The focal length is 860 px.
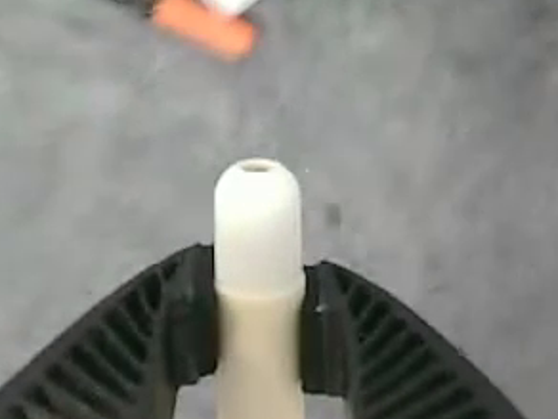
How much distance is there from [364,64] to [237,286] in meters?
0.139

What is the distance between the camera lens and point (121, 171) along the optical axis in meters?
0.249

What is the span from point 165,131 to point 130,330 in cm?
13.8

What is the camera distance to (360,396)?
10.6 centimetres

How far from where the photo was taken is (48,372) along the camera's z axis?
0.106 meters

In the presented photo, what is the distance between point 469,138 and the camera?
255mm

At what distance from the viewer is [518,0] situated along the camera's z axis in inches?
9.85

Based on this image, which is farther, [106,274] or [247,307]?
[106,274]

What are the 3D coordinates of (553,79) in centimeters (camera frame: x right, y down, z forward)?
(8.3, -3.9, 25.4)

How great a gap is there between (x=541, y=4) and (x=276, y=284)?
16.4cm

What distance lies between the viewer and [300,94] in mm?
250

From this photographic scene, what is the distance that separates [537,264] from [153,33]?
13.4 centimetres

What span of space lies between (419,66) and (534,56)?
35 mm

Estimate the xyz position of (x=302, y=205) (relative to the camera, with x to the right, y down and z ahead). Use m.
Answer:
(0.007, -0.001, 0.254)

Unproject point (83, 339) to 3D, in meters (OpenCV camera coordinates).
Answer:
(-0.025, 0.016, 0.112)

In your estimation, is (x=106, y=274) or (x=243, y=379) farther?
(x=106, y=274)

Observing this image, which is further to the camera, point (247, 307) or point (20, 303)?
point (20, 303)

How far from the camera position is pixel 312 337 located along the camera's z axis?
12.6cm

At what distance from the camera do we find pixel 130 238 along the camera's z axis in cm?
25.2

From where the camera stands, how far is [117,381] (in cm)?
10.5

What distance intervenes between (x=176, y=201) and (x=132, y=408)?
152mm
